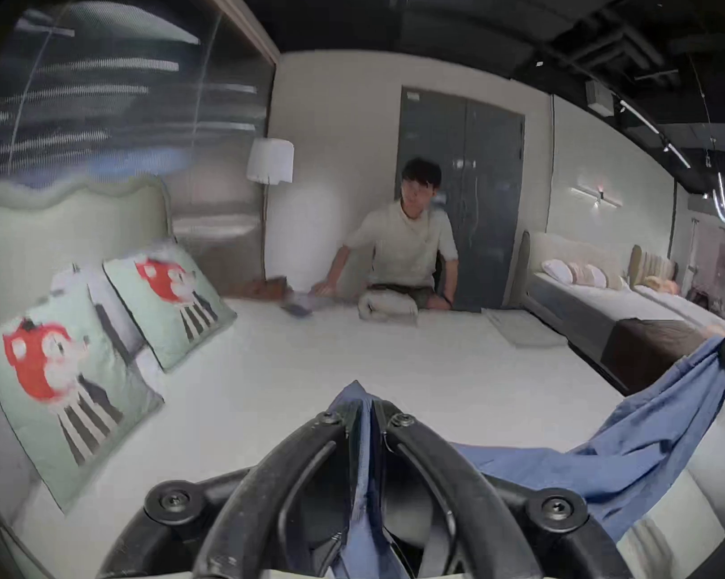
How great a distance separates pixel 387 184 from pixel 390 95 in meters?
0.989

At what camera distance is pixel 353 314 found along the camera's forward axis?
1083 millimetres

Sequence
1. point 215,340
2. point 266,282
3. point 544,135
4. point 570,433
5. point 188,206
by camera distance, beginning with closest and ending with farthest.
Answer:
1. point 570,433
2. point 215,340
3. point 188,206
4. point 266,282
5. point 544,135

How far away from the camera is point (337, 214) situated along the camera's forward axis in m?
2.498

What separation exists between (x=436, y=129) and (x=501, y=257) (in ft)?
5.219

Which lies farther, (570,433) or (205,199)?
(205,199)

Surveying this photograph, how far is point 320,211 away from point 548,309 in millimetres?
2467

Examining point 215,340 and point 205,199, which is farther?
point 205,199

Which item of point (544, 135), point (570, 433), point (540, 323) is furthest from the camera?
point (544, 135)

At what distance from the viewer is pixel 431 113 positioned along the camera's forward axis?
217.1cm

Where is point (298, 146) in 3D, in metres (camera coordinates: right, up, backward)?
(-0.656, 1.459, -2.292)

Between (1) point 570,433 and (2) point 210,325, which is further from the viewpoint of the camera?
(2) point 210,325

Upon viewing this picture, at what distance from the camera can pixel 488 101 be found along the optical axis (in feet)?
6.807

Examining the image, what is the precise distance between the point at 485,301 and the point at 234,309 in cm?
270.4

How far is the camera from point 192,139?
1.207 m

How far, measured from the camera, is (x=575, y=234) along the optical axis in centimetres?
244.2

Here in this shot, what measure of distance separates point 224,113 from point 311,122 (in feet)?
3.242

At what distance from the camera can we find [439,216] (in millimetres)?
1343

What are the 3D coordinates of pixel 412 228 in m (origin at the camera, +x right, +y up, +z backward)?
(0.262, 0.327, -1.310)

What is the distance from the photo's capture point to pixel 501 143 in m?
2.227

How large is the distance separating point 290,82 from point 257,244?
1816mm

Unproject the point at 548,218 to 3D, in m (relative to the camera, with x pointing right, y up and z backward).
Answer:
(2.205, 0.869, -2.446)

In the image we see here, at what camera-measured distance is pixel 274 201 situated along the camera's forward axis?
2.436m
